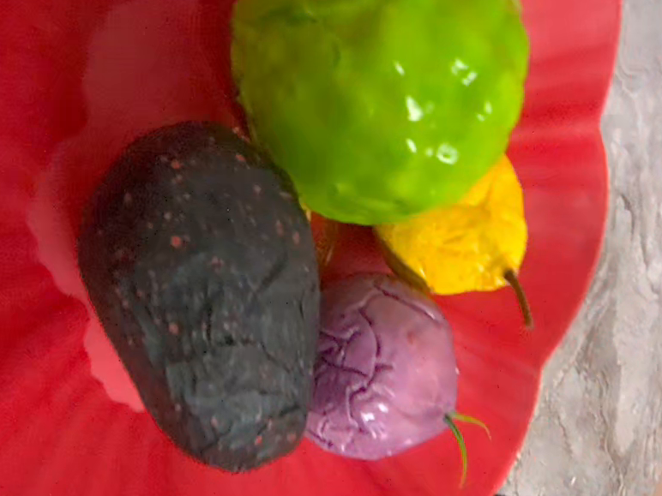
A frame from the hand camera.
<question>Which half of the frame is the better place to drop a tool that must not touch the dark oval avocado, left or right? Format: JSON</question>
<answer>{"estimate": "right"}</answer>
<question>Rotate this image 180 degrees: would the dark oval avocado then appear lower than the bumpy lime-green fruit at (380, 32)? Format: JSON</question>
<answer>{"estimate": "no"}</answer>
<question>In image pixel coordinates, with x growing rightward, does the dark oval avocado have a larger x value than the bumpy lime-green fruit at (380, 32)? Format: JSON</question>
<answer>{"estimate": "no"}</answer>
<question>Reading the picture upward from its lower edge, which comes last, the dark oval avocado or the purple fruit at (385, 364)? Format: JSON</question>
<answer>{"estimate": "the dark oval avocado"}</answer>
